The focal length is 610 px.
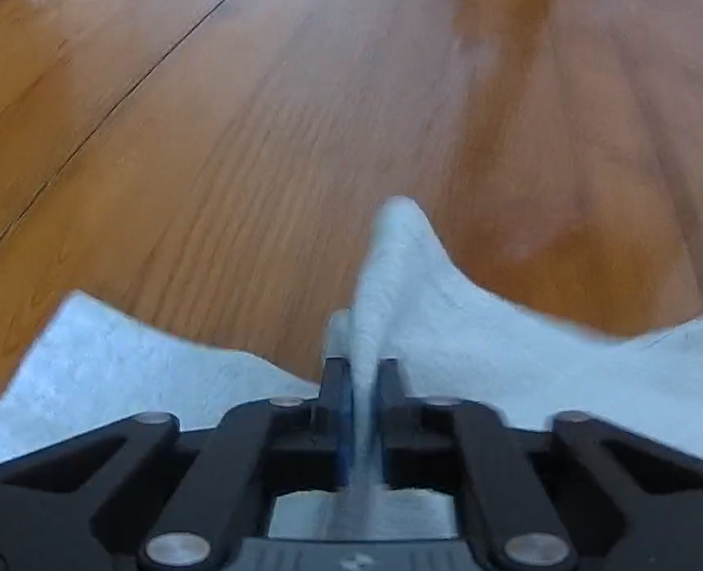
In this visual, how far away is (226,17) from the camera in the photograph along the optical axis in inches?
16.23

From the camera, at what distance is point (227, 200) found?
0.276 m

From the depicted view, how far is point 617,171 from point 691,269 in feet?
0.261

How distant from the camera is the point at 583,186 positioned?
32.0cm

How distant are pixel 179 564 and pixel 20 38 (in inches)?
17.09

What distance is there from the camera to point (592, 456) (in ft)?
0.274

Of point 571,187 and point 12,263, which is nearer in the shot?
point 12,263

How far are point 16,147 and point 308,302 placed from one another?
0.614ft

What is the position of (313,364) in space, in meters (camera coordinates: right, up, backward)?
(-0.014, -0.028, -0.220)

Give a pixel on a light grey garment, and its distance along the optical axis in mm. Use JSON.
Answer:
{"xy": [659, 405], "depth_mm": 209}

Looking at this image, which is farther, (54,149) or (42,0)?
(42,0)

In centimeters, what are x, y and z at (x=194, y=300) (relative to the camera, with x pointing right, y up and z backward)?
(-6.1, -0.6, -23.5)

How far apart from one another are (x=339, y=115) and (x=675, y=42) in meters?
0.411

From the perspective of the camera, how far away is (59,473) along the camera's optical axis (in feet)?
0.265

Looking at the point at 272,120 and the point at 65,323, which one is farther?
the point at 272,120

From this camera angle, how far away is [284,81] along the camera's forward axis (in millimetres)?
353

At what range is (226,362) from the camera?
215 mm

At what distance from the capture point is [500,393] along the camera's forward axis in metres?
0.206
